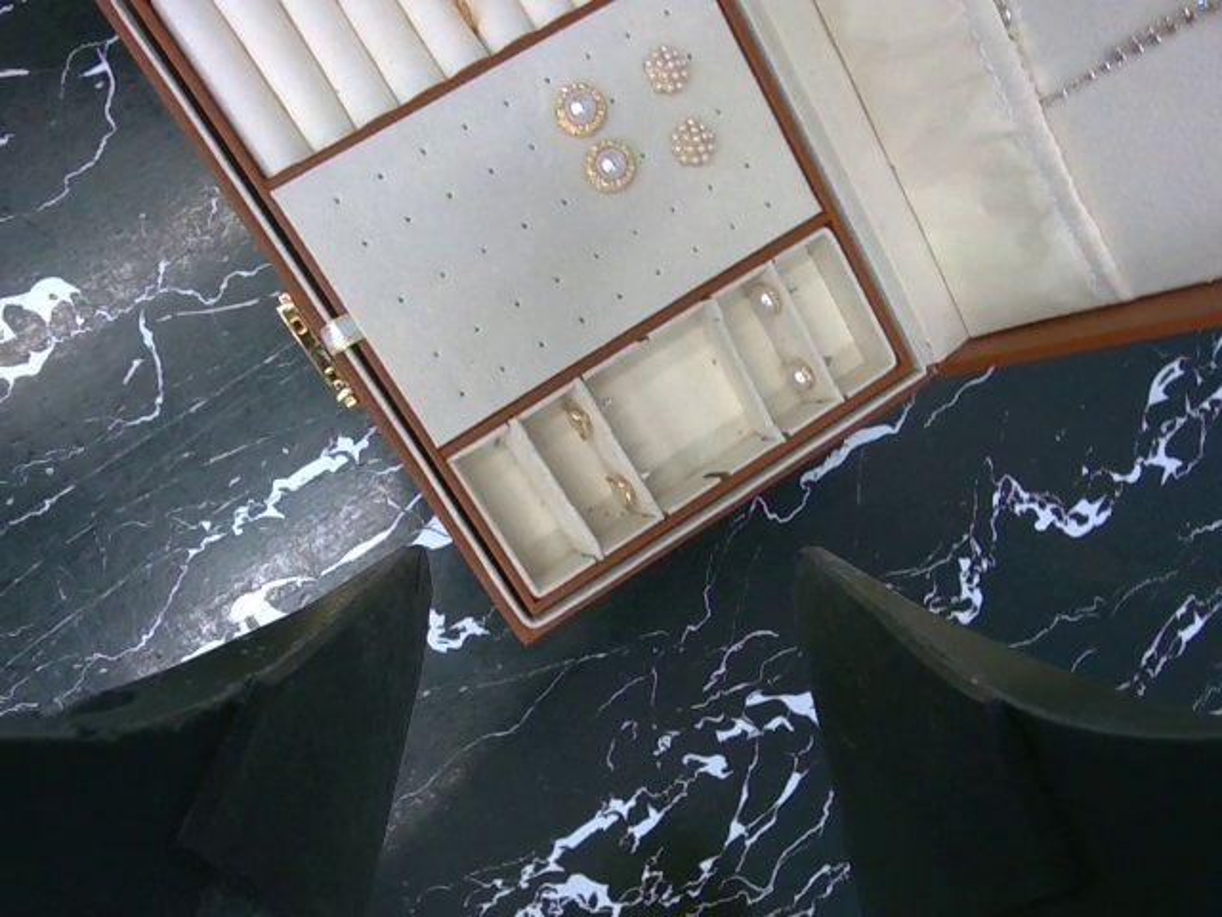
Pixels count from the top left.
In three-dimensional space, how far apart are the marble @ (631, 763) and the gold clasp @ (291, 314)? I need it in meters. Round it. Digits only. 0.22
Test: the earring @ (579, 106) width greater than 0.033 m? no
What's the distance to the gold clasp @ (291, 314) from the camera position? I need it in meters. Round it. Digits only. 0.23
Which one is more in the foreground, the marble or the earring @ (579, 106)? earring
